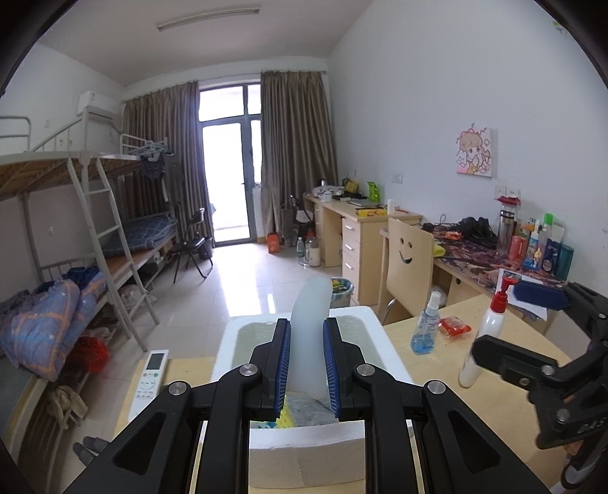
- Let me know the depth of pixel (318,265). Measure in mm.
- Approximately 2690 mm
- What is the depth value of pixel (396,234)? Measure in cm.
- Approximately 106.5 cm
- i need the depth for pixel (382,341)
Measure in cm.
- Approximately 22.4 cm
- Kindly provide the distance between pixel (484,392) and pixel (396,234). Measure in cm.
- Approximately 88.3 cm
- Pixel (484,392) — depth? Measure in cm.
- Approximately 27.1 cm
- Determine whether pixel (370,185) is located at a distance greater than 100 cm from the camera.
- Yes
